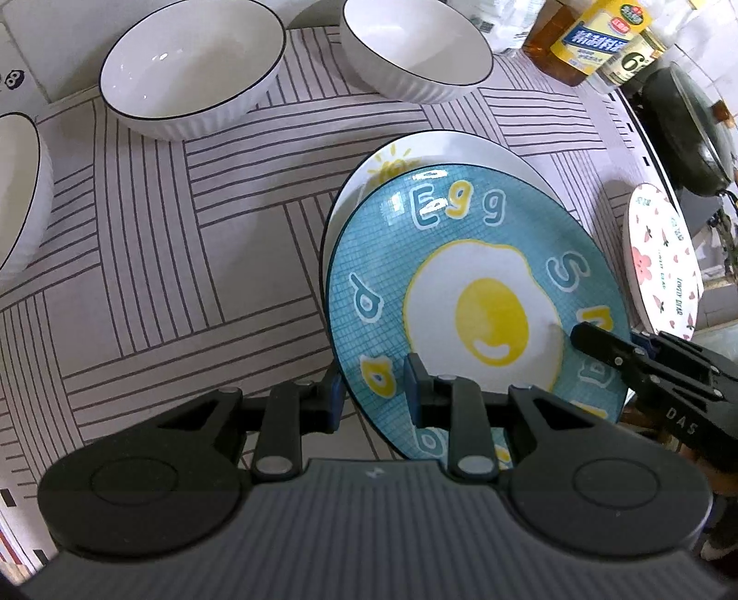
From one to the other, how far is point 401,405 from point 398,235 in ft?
0.27

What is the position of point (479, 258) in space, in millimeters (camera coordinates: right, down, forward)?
(61, -18, 192)

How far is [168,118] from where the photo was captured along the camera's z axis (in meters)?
0.13

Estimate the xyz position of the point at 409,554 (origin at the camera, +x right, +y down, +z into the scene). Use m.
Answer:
(0.005, 0.039, 0.039)

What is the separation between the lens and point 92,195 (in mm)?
156

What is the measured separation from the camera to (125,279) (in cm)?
15.7

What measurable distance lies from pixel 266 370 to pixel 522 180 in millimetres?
191

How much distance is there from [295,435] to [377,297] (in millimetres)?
94

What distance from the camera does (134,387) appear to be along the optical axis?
148mm

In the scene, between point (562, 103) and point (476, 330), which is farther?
point (562, 103)

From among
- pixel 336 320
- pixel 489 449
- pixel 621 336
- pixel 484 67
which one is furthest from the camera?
pixel 484 67

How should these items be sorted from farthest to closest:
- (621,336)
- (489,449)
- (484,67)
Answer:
(484,67)
(621,336)
(489,449)

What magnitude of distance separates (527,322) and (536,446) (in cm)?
13.8

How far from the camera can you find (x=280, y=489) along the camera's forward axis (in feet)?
0.18

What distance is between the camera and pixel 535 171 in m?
0.22

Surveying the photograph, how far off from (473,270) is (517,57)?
295 millimetres

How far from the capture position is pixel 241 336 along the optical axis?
0.569 feet

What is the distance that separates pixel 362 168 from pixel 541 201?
11.9 cm

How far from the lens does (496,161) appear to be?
0.21 meters

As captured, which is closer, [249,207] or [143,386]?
[143,386]

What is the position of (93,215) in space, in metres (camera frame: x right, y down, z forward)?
(-0.173, -0.045, 0.155)

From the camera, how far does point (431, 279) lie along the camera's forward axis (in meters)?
0.18

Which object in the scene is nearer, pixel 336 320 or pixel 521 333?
pixel 336 320
